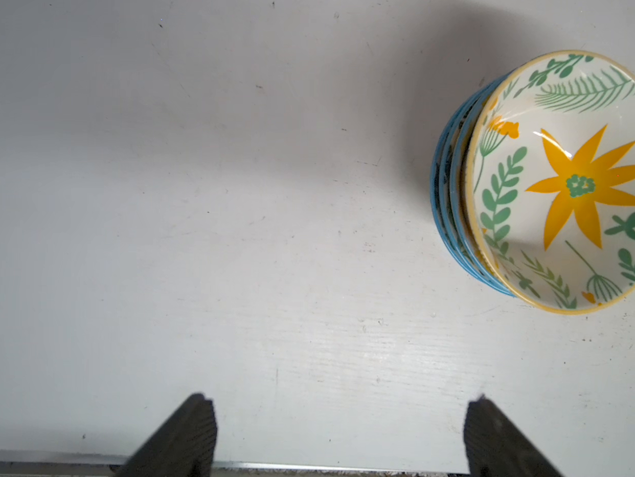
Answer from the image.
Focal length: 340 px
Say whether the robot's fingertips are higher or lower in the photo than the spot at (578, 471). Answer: higher
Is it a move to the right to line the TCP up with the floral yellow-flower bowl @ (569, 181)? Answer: yes
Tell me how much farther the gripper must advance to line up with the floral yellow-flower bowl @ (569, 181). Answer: 0.140 metres
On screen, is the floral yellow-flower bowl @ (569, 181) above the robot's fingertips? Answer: yes
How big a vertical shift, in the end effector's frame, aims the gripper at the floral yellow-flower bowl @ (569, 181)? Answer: 0.009 metres up
